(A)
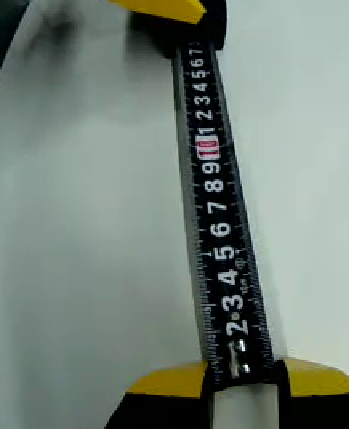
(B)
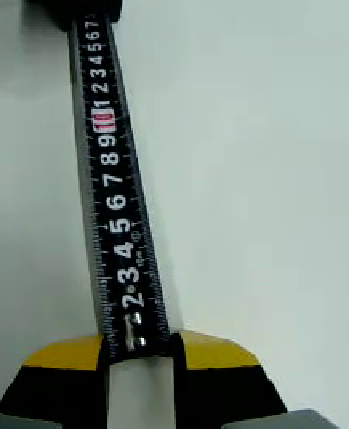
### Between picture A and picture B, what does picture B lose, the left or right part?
left

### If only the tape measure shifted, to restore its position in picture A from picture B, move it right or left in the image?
right

